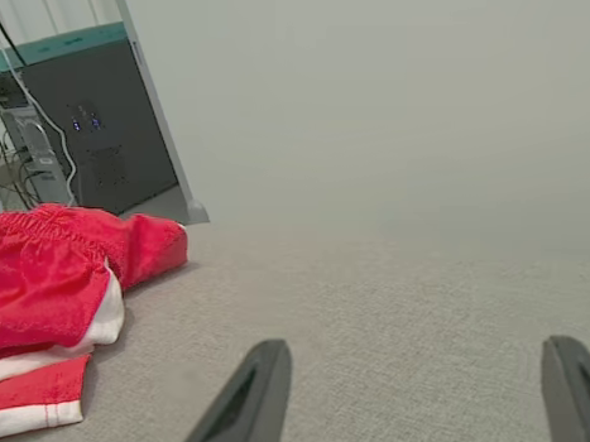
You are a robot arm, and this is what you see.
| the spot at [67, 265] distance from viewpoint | 17.6 inches |
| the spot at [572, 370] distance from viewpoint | 3.6 inches |
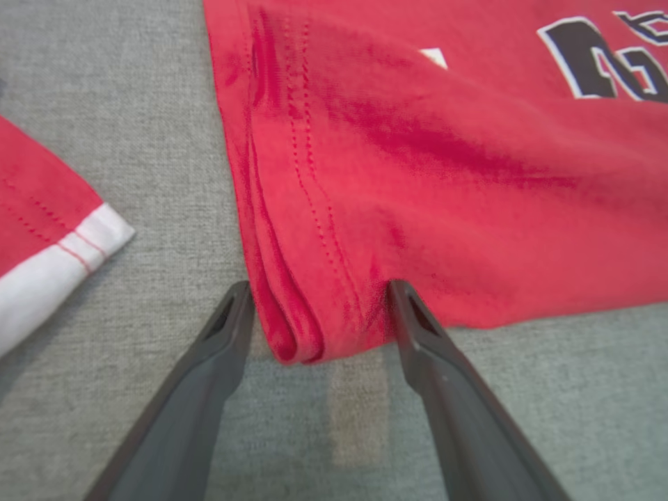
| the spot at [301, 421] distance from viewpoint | 3.5 inches |
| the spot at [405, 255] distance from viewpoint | 4.0 inches |
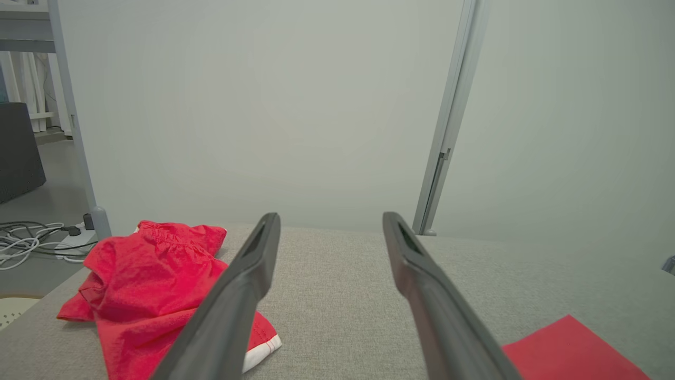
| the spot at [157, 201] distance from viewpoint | 29.4 inches |
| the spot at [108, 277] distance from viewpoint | 8.5 inches |
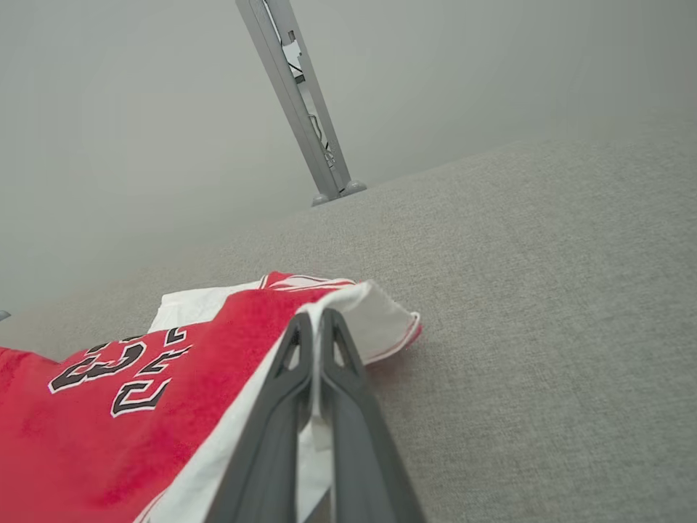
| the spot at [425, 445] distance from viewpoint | 7.1 inches |
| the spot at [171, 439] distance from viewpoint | 6.8 inches |
